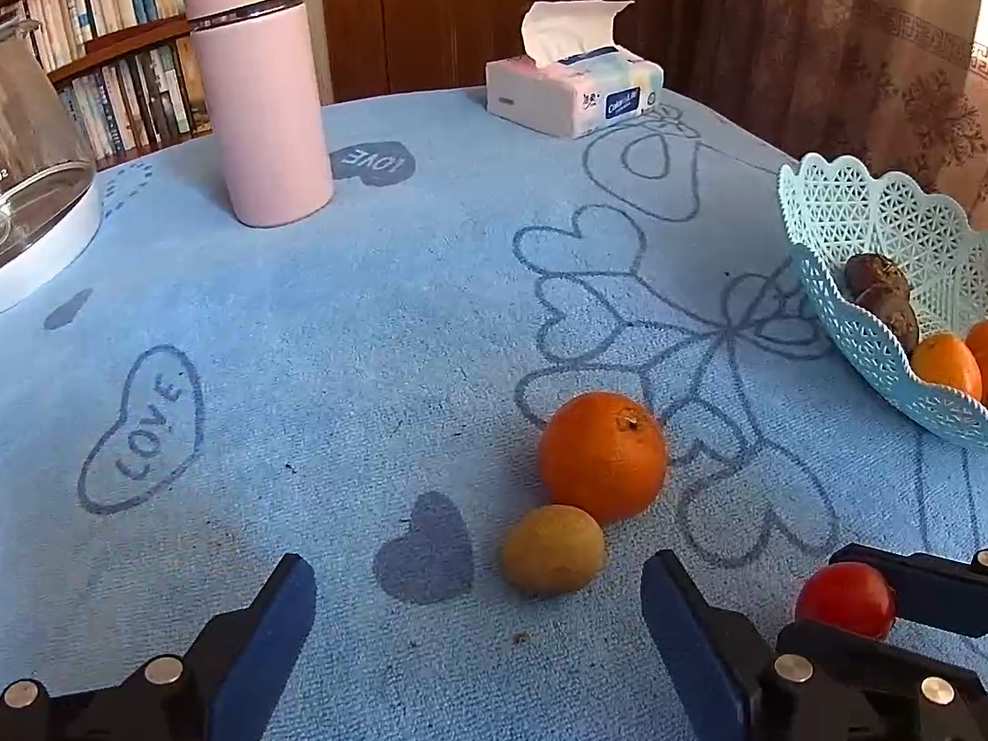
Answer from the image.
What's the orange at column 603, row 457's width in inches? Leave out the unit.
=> 1.5
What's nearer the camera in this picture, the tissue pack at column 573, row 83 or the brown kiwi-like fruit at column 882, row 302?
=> brown kiwi-like fruit
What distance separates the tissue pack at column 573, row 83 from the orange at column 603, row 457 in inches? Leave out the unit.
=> 12.2
